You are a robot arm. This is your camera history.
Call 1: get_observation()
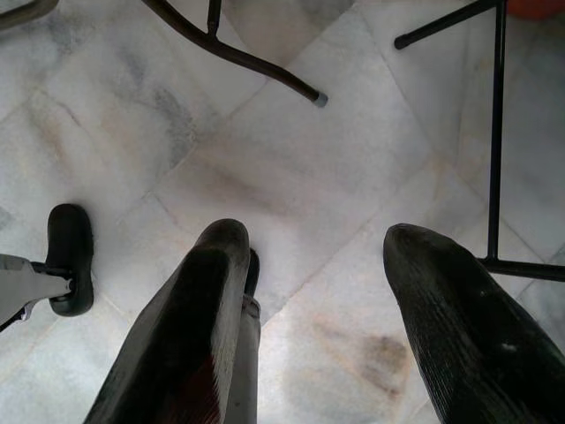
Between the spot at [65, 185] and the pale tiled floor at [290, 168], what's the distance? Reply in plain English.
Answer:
Straight-line distance, the spot at [65, 185] to the pale tiled floor at [290, 168]: 40.2 centimeters.
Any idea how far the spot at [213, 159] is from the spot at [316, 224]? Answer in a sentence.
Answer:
Taking depth into account, the spot at [213, 159] and the spot at [316, 224] are 22.3 centimeters apart.
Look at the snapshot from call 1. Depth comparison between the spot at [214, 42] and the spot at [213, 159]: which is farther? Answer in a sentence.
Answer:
Between the spot at [214, 42] and the spot at [213, 159], the object deeper in the scene is the spot at [213, 159].
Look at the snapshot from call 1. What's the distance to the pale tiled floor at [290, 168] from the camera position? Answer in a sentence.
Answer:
Along the camera's viewing axis, the pale tiled floor at [290, 168] is 66.1 centimeters out.
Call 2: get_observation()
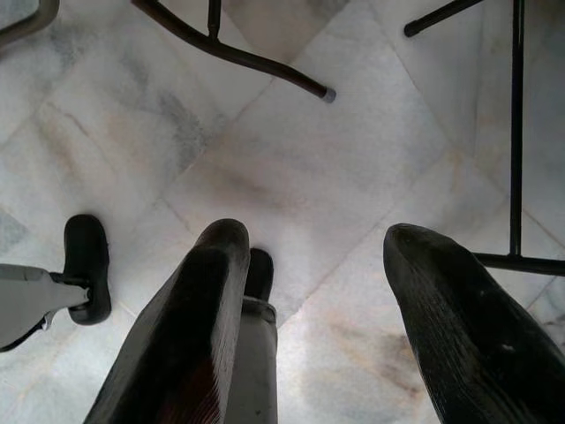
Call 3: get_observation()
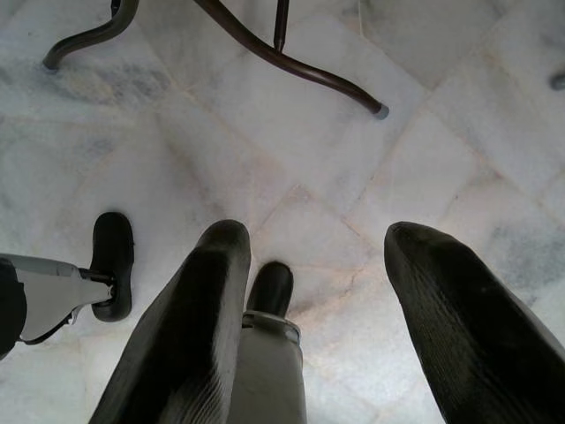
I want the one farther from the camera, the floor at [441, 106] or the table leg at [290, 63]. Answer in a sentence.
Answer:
Of the two, the floor at [441, 106] and the table leg at [290, 63], the farther is the floor.
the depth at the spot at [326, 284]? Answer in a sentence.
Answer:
Seen from the camera, the spot at [326, 284] lies at a depth of 65.4 centimeters.
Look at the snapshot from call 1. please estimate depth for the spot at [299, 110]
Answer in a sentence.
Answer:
The distance from the camera to the spot at [299, 110] is 66.0 centimeters.
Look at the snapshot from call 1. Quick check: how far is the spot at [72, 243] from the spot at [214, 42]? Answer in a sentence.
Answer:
The segment joining the spot at [72, 243] and the spot at [214, 42] has a length of 40.0 centimeters.
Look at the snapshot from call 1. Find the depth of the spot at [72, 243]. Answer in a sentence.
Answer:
Seen from the camera, the spot at [72, 243] lies at a depth of 59.8 centimeters.
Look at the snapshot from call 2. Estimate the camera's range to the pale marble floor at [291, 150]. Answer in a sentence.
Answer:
From the look of it, the pale marble floor at [291, 150] is 64.7 centimeters from the camera.
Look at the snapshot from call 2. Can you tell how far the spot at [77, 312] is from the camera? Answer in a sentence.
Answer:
In camera coordinates, the spot at [77, 312] has a depth of 59.3 centimeters.
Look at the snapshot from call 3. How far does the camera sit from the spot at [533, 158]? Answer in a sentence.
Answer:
The depth at the spot at [533, 158] is 66.0 centimeters.
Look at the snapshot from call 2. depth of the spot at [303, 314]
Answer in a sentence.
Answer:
The distance between the lens and the spot at [303, 314] is 64.7 centimeters.
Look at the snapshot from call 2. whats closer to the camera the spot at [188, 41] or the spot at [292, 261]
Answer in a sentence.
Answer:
Comparing the spot at [188, 41] with the spot at [292, 261], the nearer to the camera is the spot at [188, 41].
